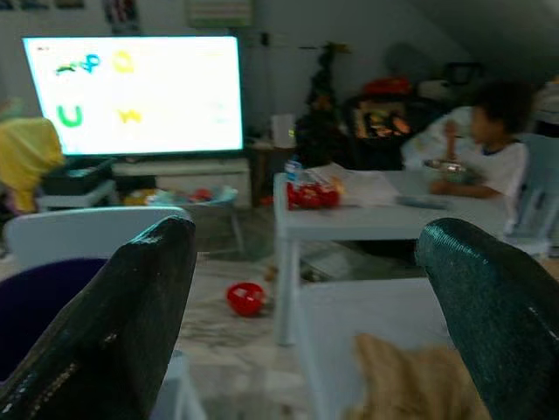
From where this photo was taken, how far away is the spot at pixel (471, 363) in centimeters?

8.0 centimeters.

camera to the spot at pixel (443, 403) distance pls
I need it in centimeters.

18.8 centimeters.

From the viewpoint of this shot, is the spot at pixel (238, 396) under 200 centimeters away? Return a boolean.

True

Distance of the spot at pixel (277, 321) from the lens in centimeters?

115.6 centimeters.

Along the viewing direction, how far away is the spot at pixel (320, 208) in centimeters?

110.9 centimeters.

